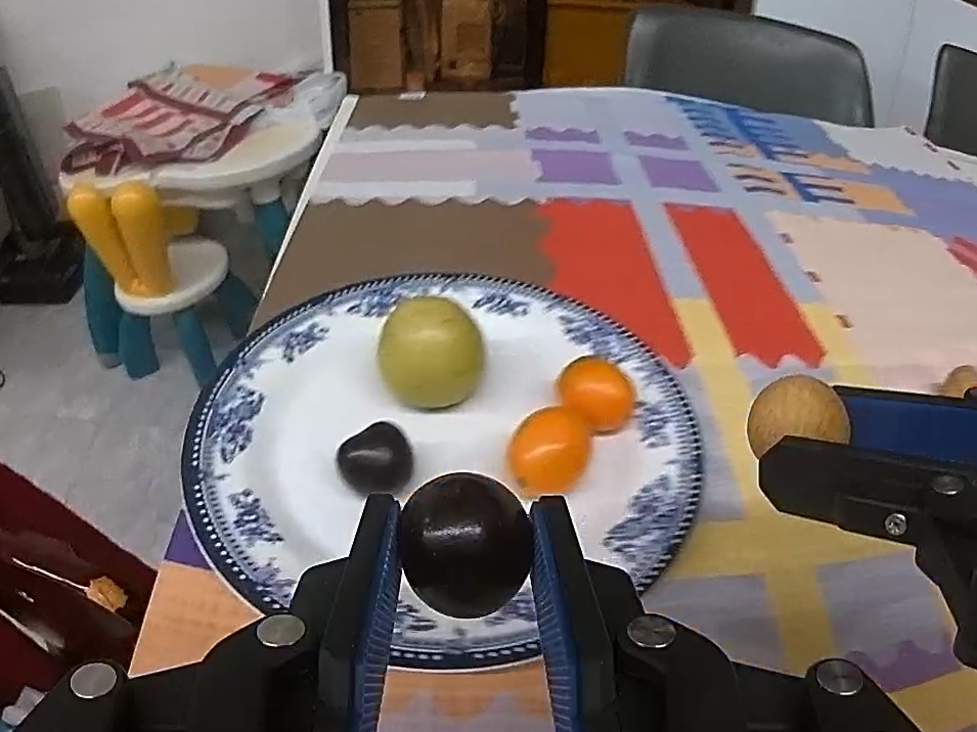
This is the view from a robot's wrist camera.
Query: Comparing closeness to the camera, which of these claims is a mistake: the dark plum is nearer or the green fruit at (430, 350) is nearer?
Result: The green fruit is nearer
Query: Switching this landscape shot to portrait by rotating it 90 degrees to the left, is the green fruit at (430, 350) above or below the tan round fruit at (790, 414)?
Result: Below
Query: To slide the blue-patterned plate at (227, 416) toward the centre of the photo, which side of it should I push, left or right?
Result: Left
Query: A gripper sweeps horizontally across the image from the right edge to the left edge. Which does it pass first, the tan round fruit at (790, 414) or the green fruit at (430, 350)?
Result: The tan round fruit
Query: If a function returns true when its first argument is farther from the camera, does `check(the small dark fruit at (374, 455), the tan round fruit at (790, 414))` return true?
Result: Yes
